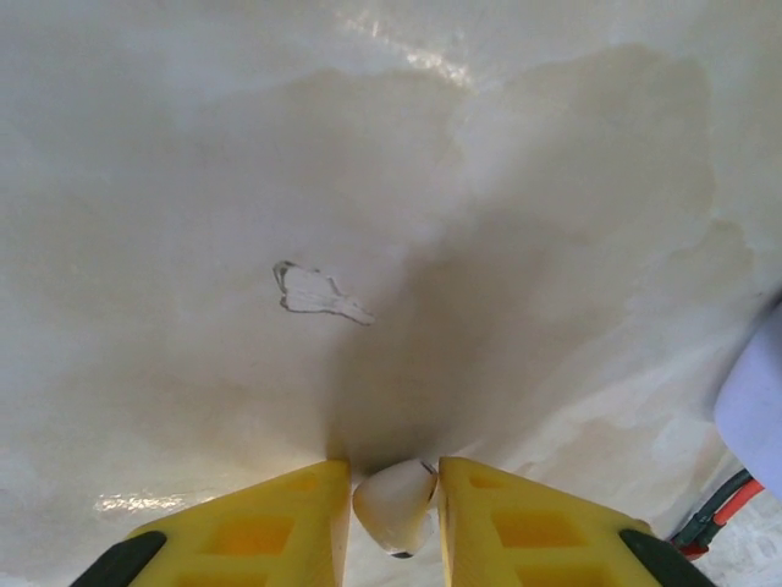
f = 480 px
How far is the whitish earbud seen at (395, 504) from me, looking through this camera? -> 3.5 inches
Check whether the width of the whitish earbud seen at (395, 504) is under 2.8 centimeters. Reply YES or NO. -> YES
